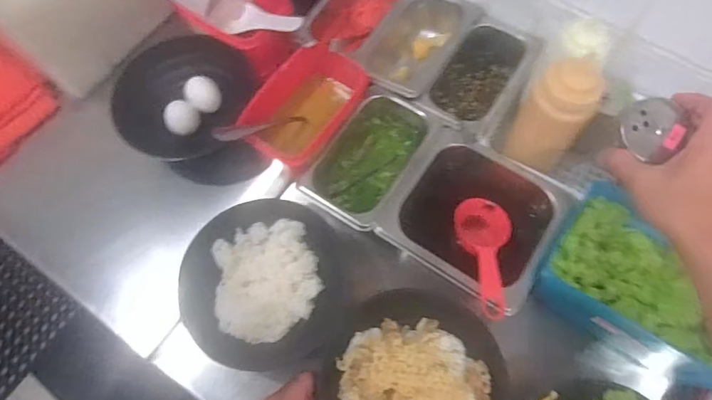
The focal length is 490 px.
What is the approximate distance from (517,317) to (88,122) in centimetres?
66.0

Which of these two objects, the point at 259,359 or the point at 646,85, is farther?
the point at 646,85

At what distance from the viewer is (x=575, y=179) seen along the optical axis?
2.076 feet

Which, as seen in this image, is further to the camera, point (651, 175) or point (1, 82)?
point (1, 82)

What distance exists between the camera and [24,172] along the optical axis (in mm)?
685

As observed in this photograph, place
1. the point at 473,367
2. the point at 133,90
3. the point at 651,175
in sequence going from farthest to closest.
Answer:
the point at 133,90 → the point at 473,367 → the point at 651,175

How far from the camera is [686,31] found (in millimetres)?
526

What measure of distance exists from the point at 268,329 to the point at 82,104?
1.508ft

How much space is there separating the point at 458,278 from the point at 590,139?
255mm

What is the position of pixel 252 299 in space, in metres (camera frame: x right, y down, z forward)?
(-0.116, 0.111, 0.550)

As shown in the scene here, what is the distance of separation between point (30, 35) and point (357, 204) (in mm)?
453

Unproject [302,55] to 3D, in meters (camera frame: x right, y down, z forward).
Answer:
(-0.068, -0.182, 0.622)

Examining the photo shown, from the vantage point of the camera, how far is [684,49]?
0.540m

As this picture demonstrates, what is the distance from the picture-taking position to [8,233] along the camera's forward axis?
26.08 inches

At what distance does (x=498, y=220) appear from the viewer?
591mm

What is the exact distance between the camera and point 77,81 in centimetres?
70.6

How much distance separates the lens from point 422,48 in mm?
692

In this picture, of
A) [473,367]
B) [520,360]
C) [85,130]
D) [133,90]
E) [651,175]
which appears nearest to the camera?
[651,175]

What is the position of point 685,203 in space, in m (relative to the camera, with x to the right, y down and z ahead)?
(0.259, 0.003, 0.387)

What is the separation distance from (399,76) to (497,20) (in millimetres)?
148

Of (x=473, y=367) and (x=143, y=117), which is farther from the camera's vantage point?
(x=143, y=117)

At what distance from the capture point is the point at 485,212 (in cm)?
59.7

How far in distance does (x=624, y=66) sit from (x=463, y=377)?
416mm
